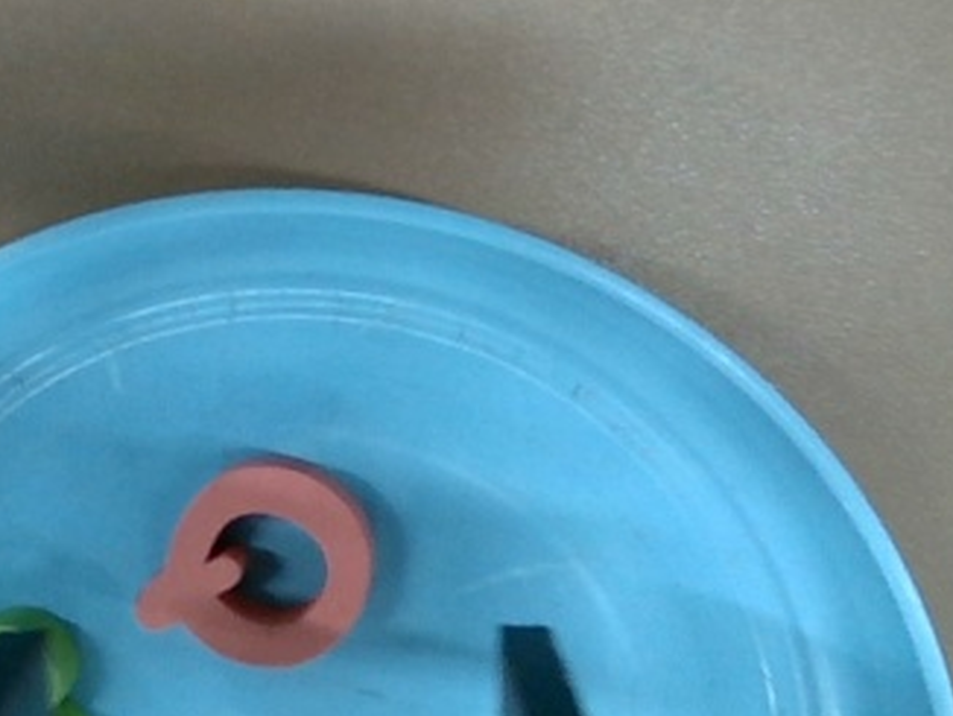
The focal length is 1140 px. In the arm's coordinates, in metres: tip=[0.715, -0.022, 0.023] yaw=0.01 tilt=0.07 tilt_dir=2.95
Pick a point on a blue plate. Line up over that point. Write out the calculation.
Blue plate: pixel (562, 457)
Going straight down, the gripper lands at: (281, 638)
Error right in the image ≈ 0.043 m
Error up in the image ≈ 0.029 m
Image right, in the arm's axes = (cos(yaw), sin(yaw)) = (cos(0.01), sin(0.01)) = (1.000, 0.010)
Image up, in the arm's axes = (-sin(yaw), cos(yaw)) = (-0.010, 1.000)
Move = error right × image right + error up × image up = 0.043 × (1.000, 0.010) + 0.029 × (-0.010, 1.000) = (0.043, 0.029) m
New position = tip + move = (0.715, -0.022) + (0.043, 0.029) = (0.758, 0.007) m
Distance to move = √(0.043² + 0.029²) = 0.052 m
Lined up before moving (within 0.02 m)? 0.052 ≥ 0.02, so no
